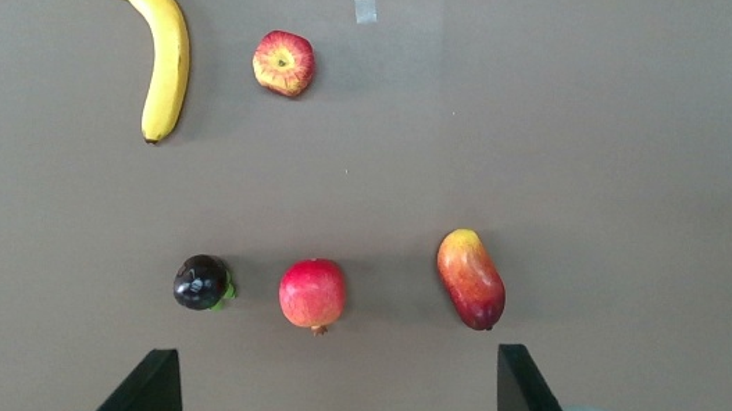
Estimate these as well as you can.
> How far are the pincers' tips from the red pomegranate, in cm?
44.7 centimeters.
